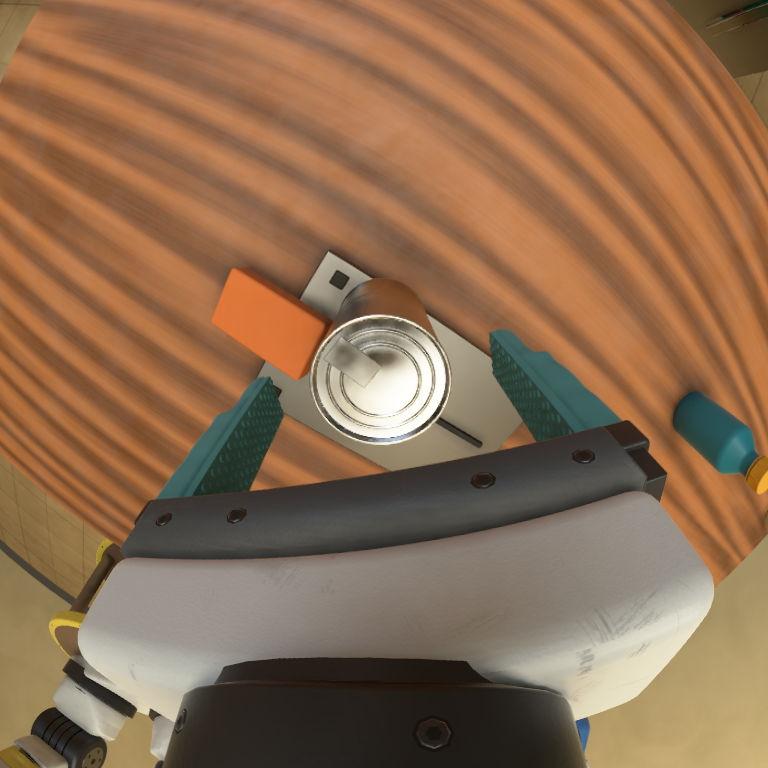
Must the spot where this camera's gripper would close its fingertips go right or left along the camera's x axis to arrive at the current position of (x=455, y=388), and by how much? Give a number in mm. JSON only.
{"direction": "right", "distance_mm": 60}

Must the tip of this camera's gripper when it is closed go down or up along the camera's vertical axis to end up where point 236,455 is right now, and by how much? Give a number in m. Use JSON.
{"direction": "down", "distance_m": 0.031}

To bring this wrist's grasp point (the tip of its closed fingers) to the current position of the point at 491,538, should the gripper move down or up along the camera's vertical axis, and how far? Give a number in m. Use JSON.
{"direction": "down", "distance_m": 0.028}

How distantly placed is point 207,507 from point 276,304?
0.677 feet

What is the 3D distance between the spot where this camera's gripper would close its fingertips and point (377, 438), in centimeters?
3.3

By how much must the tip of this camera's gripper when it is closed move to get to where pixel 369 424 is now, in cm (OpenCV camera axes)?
(-0.6, 2.5, 0.3)

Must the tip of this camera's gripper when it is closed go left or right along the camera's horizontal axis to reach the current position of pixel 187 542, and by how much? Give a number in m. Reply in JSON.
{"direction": "left", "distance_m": 0.039}

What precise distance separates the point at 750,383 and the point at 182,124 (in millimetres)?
678

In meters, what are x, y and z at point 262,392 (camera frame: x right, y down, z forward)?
(-0.057, 0.004, 0.172)

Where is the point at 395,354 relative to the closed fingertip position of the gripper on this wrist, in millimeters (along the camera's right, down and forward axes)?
(6, -9, -12)

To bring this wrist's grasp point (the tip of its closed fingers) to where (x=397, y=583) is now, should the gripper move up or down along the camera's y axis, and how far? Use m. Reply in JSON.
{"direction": "down", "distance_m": 0.033}

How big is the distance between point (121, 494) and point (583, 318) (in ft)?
1.82

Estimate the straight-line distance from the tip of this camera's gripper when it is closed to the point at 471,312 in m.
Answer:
0.14

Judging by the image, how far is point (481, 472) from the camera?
0.227 feet

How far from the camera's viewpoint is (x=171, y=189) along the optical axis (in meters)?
0.25

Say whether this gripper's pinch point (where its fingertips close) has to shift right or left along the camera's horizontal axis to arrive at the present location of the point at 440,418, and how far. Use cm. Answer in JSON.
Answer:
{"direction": "right", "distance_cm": 4.9}

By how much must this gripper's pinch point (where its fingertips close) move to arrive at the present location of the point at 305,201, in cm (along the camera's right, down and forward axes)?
(-5.9, -13.5, 7.4)

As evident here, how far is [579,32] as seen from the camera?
188 millimetres

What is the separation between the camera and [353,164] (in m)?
0.25

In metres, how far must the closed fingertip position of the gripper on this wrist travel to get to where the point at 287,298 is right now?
0.12
